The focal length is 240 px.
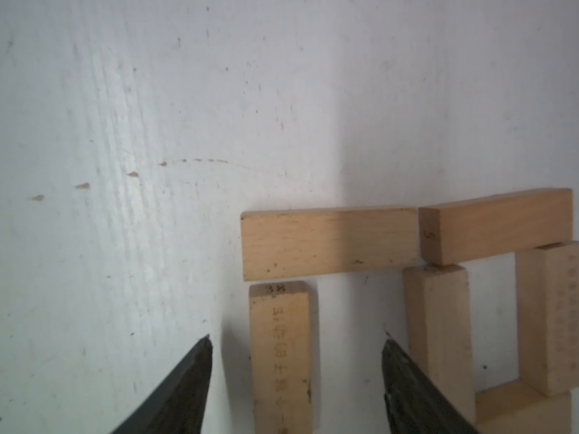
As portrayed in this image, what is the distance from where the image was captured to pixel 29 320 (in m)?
0.098

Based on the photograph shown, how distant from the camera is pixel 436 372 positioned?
0.114 meters

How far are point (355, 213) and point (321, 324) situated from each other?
5.3 centimetres

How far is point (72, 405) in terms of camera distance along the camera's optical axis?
0.102m

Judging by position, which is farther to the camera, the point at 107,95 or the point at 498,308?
the point at 498,308

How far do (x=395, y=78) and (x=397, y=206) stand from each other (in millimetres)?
57

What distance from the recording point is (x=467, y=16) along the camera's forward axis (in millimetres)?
120

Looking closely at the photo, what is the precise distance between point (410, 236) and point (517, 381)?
0.376ft

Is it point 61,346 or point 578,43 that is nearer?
point 61,346

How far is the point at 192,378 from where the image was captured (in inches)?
3.11

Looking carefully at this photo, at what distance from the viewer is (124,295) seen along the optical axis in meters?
0.102

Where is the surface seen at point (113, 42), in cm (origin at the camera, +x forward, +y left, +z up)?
(9.5, 6.8, 6.3)

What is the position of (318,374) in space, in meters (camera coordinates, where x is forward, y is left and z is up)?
(0.119, -0.014, -0.072)

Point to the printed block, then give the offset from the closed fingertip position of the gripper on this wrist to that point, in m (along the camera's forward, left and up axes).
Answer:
(279, 357), offset (0.006, 0.005, -0.004)

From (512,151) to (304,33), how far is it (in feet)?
0.398

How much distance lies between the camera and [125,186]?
99 millimetres

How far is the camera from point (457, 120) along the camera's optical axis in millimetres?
121
